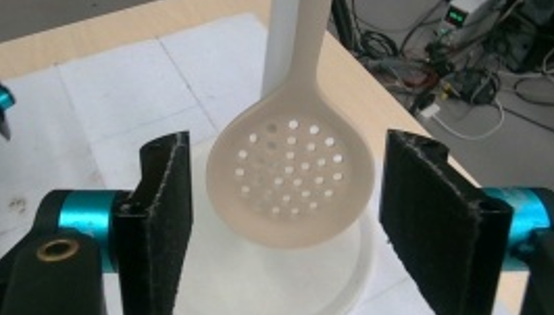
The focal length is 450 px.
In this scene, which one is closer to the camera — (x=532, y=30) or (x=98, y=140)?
(x=98, y=140)

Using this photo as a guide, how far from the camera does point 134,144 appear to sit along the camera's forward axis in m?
0.454

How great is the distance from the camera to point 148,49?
545 millimetres

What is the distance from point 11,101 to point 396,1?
175.0cm

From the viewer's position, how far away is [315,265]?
38.1 centimetres

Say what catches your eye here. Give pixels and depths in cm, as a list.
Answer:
- spoon (290, 174): 29.2 cm

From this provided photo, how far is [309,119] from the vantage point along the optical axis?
0.897 ft

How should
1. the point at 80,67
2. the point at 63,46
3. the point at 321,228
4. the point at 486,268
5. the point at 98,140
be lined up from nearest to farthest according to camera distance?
the point at 486,268, the point at 321,228, the point at 98,140, the point at 80,67, the point at 63,46

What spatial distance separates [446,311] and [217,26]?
0.548 metres

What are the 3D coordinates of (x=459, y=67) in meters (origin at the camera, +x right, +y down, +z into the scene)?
(0.605, -0.300, 1.556)

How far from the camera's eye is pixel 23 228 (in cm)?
38.8

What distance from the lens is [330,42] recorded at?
1.965ft

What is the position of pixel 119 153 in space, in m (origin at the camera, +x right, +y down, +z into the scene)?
(-0.159, -0.004, 0.446)

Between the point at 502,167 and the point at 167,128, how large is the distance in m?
1.176

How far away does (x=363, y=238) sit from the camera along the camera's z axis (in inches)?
15.82

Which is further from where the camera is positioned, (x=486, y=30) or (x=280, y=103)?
(x=486, y=30)

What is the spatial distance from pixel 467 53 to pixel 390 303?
1.427 meters

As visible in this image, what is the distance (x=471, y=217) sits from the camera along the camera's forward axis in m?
0.072
